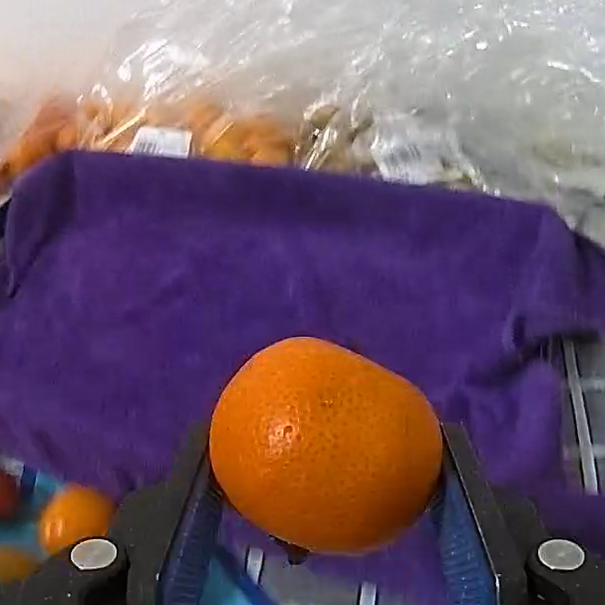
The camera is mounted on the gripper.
Q: For a 2.5 cm opening, is the large orange at x=323, y=442 narrow enough?
A: No
Q: Can you tell how far the purple cloth at x=141, y=275 is from the camera? Answer in centimeters. A rough figure will do. Just the number.
A: 33
Q: How far away from the viewer does the large orange at x=323, y=442 sit? Answer in centimeters. A rough figure will do. Just the number.
A: 9
